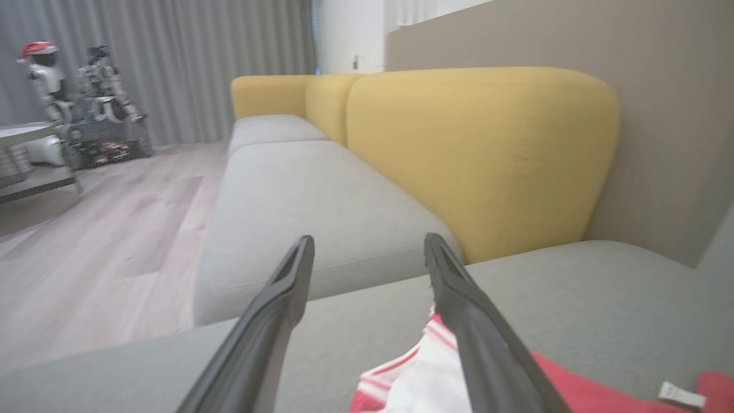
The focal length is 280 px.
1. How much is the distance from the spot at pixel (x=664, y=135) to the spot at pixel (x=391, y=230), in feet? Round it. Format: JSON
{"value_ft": 2}
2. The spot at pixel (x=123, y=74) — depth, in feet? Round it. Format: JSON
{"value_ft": 9}
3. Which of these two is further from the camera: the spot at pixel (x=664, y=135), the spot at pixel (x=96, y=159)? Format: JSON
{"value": "spot at pixel (x=96, y=159)"}
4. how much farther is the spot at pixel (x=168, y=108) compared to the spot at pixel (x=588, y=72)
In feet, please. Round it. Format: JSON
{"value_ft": 7}
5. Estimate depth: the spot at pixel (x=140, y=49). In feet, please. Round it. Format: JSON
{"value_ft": 9}
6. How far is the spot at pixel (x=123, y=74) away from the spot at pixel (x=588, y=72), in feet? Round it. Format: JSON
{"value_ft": 12}
